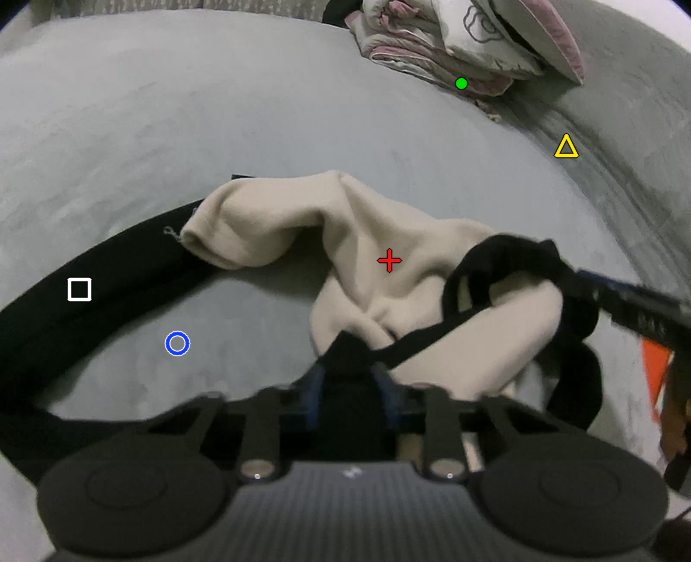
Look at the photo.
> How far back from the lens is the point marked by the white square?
Its depth is about 0.145 meters.
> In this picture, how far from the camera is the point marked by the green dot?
0.808 meters, roughly.
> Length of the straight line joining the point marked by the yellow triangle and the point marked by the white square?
~1.053 meters
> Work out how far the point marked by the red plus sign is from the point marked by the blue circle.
roughly 0.148 meters
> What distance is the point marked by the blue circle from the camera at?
I'd estimate 0.170 meters.
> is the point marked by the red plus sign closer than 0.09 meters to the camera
nope
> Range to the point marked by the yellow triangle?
0.696 meters from the camera.
